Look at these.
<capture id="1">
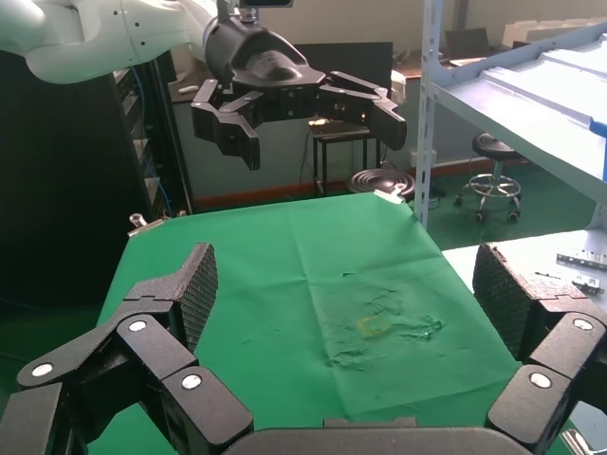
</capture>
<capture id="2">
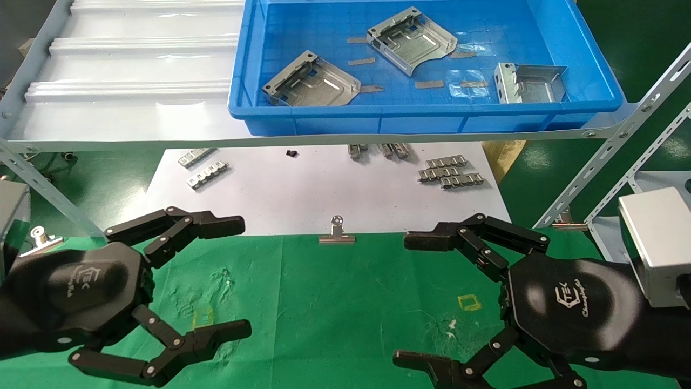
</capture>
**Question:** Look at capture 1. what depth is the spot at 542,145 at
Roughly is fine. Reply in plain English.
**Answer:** Along the camera's viewing axis, the spot at 542,145 is 0.5 m out.

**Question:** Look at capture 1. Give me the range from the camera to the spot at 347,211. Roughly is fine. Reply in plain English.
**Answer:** Seen from the camera, the spot at 347,211 lies at a depth of 0.9 m.

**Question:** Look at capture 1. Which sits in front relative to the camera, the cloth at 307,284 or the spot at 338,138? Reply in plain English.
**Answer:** In the depth comparison of the cloth at 307,284 and the spot at 338,138, the closer one is the cloth at 307,284.

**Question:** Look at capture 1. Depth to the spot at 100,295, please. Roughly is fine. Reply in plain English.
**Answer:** The spot at 100,295 appears at a camera distance of 2.0 m.

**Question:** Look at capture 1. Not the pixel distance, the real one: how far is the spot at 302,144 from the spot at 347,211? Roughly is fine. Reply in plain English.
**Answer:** Between the spot at 302,144 and the spot at 347,211, the distance is 1.6 m.

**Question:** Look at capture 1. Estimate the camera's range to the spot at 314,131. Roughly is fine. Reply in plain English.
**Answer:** Along the camera's viewing axis, the spot at 314,131 is 2.2 m out.

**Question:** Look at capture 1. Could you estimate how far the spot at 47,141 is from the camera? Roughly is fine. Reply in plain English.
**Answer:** Looking through the camera, the spot at 47,141 is about 1.6 m away.

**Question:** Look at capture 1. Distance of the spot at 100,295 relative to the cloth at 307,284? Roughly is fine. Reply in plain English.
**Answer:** Straight-line distance, the cloth at 307,284 to the spot at 100,295: 1.6 m.

